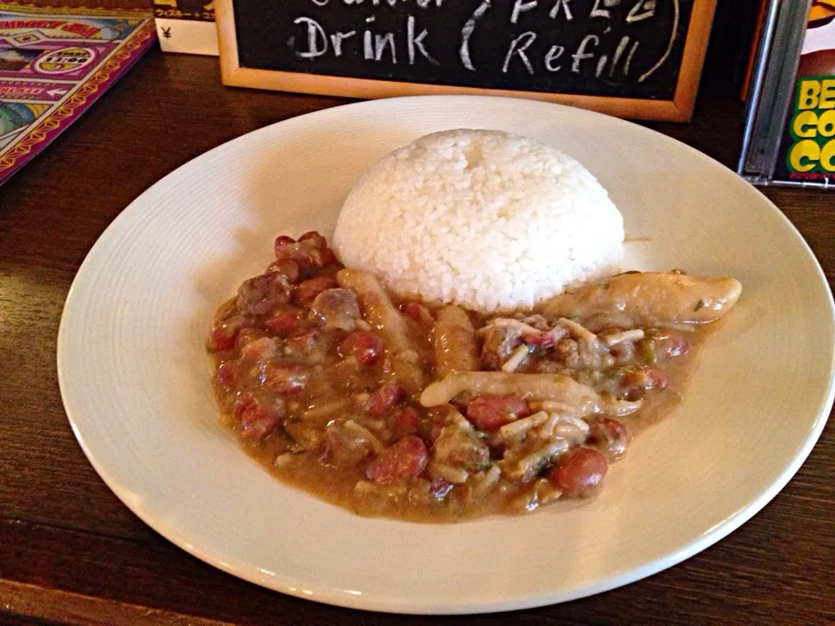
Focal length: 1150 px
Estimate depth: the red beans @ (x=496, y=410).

I'd estimate 369 mm.

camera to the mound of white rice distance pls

Looks like 442 mm.

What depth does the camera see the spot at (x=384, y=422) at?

Roughly 372 mm.

